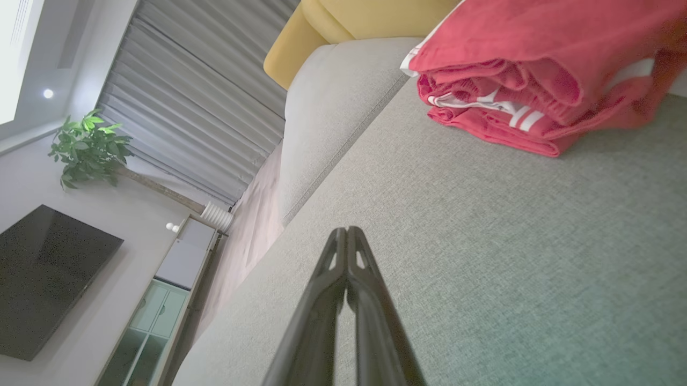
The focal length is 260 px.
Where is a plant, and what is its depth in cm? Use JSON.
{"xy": [88, 150], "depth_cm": 265.2}
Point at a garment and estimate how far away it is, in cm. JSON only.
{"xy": [536, 70], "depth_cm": 11.6}
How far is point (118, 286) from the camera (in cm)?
224.2
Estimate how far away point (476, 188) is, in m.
0.183
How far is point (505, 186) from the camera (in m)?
0.167
